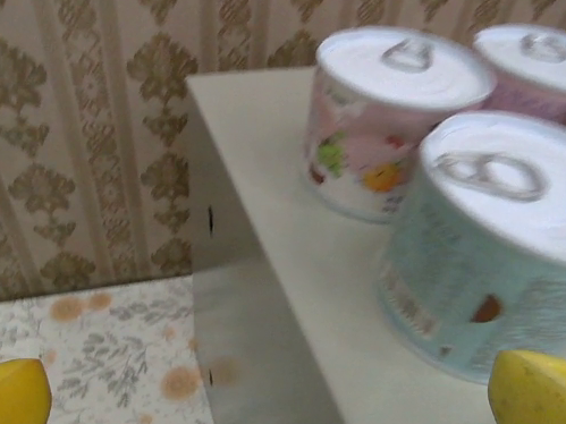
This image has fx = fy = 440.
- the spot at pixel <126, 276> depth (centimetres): 61
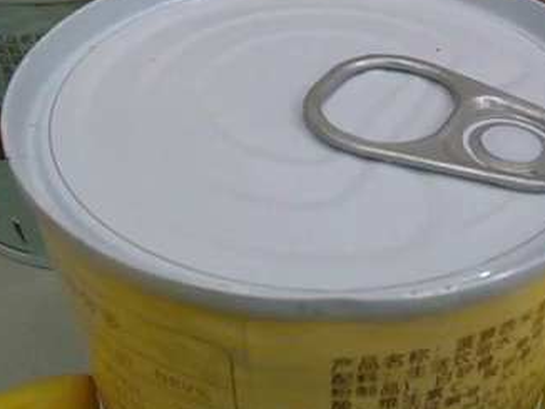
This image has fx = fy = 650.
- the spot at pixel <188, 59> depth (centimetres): 9
